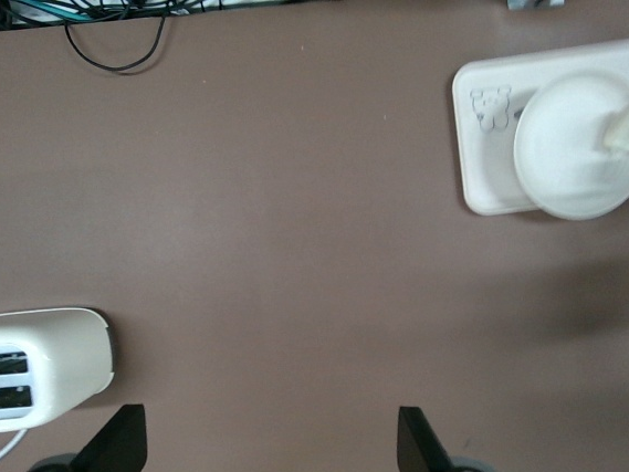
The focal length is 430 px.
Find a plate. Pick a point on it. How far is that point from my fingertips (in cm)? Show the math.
Where the fingertips would meet: at (271, 432), depth ≈ 16.4 cm
Plate: at (568, 174), depth ≈ 61.8 cm
Forward = object depth − fingertip depth = 61.8 − 16.4 = 45.4 cm
Right of the fingertips ≈ 40.4 cm
Down from the fingertips ≈ -20.2 cm
Straight-line distance = √(forward² + right² + down²) = √(45.4² + 40.4² + (-20.2)²) = 64.0 cm
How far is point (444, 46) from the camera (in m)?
0.62
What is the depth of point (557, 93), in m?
0.61
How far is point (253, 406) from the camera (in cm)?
65.6
